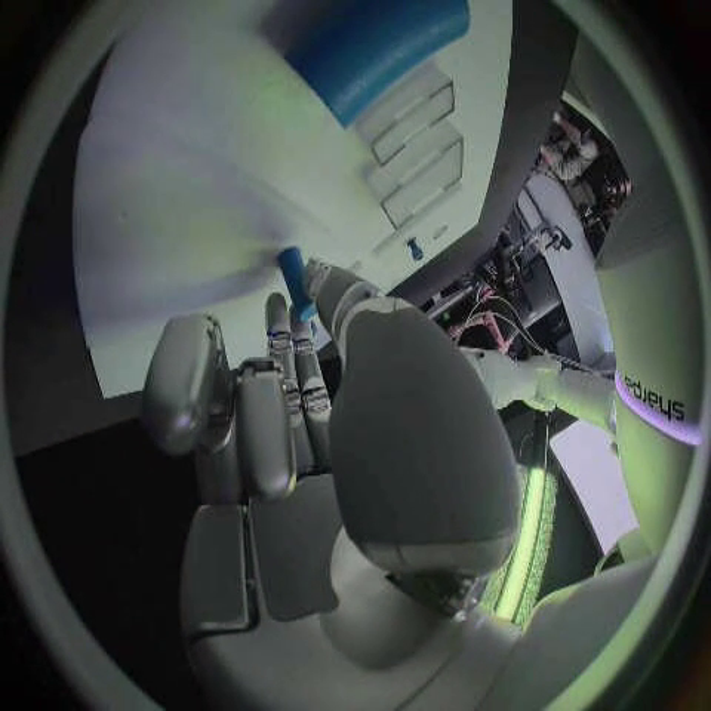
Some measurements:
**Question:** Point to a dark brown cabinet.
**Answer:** The camera can't see the dark brown cabinet from here.

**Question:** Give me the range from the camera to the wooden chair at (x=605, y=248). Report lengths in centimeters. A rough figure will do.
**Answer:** There isn't a wooden chair in this view.

